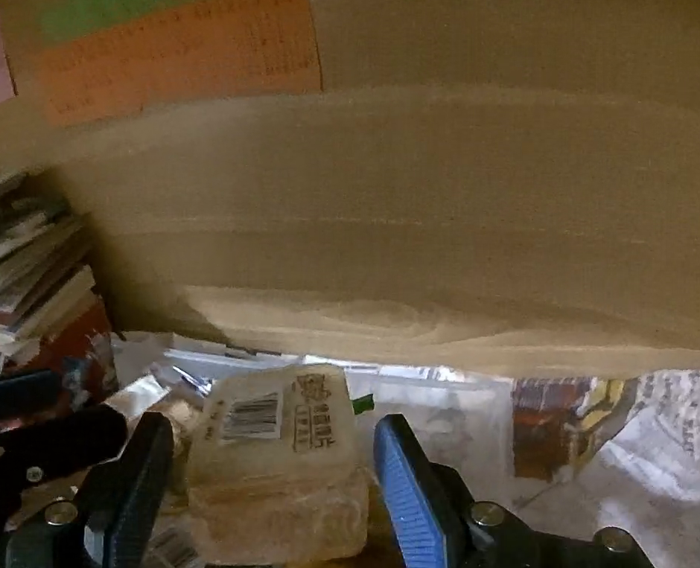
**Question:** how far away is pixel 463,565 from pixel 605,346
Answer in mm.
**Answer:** 273 millimeters

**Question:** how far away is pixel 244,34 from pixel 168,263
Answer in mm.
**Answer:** 178 millimeters

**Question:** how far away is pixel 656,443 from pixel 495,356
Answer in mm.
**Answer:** 140 millimeters

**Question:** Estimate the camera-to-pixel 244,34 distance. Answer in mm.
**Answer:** 228 millimeters

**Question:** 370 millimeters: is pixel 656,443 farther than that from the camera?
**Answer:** no

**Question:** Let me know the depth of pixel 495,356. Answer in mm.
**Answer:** 309 millimeters

